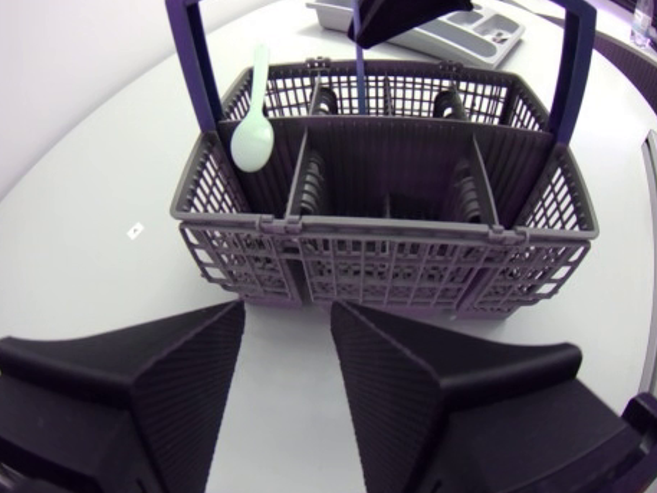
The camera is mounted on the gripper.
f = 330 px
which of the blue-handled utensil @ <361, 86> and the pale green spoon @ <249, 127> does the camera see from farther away the blue-handled utensil
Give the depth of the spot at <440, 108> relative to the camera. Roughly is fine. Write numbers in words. twenty-one centimetres
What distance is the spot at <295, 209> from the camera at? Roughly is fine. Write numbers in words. sixteen centimetres
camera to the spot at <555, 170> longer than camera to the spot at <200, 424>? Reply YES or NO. YES
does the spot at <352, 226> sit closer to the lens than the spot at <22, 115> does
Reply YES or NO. YES
